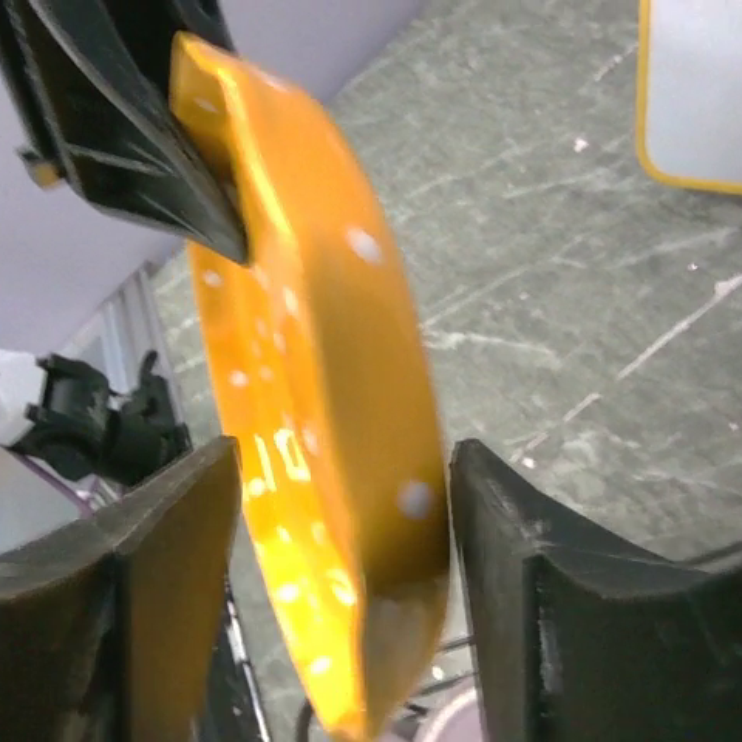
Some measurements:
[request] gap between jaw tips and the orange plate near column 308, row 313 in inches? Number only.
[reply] 1.9
